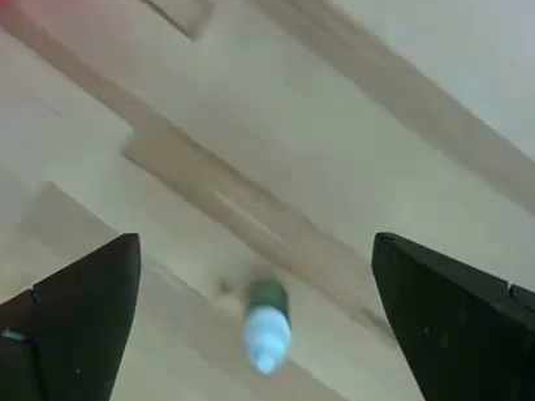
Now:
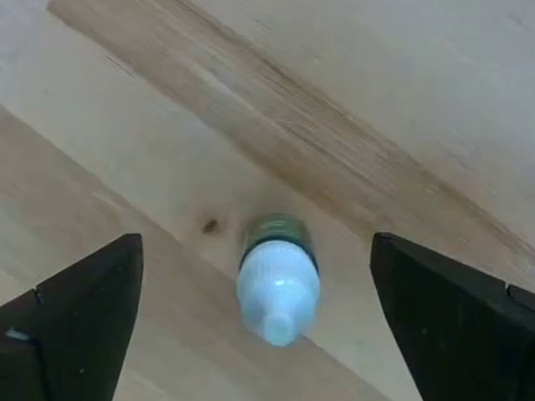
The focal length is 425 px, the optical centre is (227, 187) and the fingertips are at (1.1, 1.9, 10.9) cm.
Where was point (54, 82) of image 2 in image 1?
[124, 198]
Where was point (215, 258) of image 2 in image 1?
[227, 307]
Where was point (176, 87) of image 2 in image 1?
[205, 204]
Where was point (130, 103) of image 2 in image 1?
[175, 213]
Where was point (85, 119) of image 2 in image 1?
[144, 221]
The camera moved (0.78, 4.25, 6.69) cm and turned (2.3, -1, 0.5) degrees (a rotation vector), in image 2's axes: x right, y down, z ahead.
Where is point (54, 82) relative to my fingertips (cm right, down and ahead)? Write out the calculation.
In image 1: (124, 198)
Lens distortion: small
With the camera's turn undone = (124, 198) rotated by (-2.3, 1, -0.5) degrees = (132, 216)
Disparity in y = 216 - 82 = 134 px
Pixels from centre = 216 - 187 = 29 px
Depth = (focal length * move down - pixels from centre * move ahead) / disparity = (425 * 4.25 - 29 * 6.69) / 134 = (1806.25 - 194.01) / 134 = 1612.24 / 134 = 12.0 cm
Right of the camera = (x - centre x) * depth / focal length = (54 - 227) * 12.0 / 425 = -4.9 cm
Down from the camera = (y - centre y) * depth / focal length = (82 - 187) * 12.0 / 425 = -3.0 cm
From the fingertips = (right, down, depth) - fingertips = (-4.9, -3.0, 12.0) - (1.1, 1.9, 10.9) = (-6.0, -4.9, 1.1) cm
If I closed now, would that point be between the fingertips? no
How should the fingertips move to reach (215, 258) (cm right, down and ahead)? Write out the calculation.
In image 1: (227, 307)
Lens distortion: small
With the camera's turn undone = (227, 307) rotated by (-2.3, 1, -0.5) degrees = (236, 326)
Disparity in y = 326 - 258 = 68 px
Pixels from centre = 326 - 187 = 139 px
Depth = (focal length * move down - pixels from centre * move ahead) / disparity = (425 * 4.25 - 139 * 6.69) / 68 = (1806.25 - 929.91) / 68 = 876.34 / 68 = 12.9 cm
Right of the camera = (x - centre x) * depth / focal length = (215 - 227) * 12.9 / 425 = -0.4 cm
Down from the camera = (y - centre y) * depth / focal length = (258 - 187) * 12.9 / 425 = 2.2 cm
From the fingertips = (right, down, depth) - fingertips = (-0.4, 2.2, 12.9) - (1.1, 1.9, 10.9) = (-1.5, 0.3, 2.0) cm
If I closed now, would that point be between the fingertips? no
